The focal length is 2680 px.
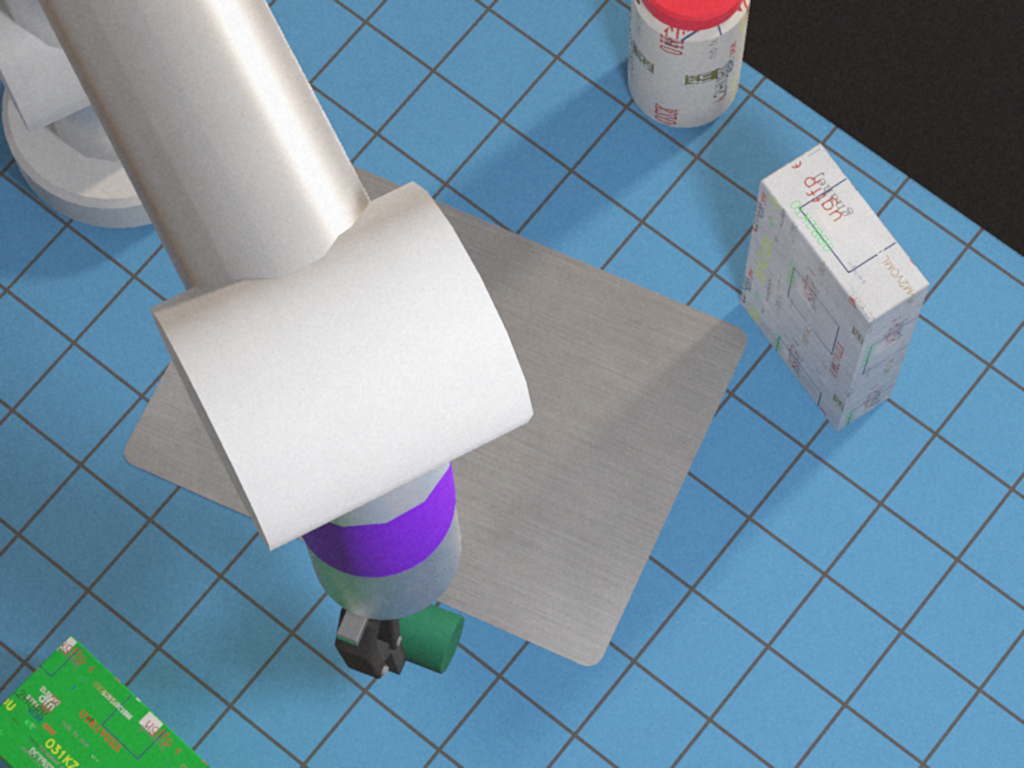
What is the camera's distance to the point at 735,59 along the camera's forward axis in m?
1.44

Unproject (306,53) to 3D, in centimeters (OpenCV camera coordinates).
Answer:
(-11.6, -18.7, 151.6)

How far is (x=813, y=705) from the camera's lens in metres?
1.38

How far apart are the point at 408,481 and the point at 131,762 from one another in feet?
1.28

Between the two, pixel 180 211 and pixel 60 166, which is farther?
pixel 60 166

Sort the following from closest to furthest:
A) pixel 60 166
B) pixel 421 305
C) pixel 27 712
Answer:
pixel 421 305 → pixel 27 712 → pixel 60 166

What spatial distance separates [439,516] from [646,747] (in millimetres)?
359

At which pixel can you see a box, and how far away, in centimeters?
(830,287), 130.3 centimeters

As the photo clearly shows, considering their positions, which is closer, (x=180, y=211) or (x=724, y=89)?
(x=180, y=211)

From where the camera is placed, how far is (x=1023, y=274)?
4.799ft

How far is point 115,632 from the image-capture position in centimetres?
140.4

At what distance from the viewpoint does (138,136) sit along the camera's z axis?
94.9cm

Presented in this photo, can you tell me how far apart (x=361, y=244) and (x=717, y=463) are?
53.3 centimetres

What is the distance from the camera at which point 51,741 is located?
1298 mm

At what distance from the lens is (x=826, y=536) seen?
141.5 cm

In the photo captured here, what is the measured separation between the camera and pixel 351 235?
3.066ft

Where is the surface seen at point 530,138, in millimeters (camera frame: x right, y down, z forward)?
(10, -137, 1496)

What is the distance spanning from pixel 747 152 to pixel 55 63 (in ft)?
1.29
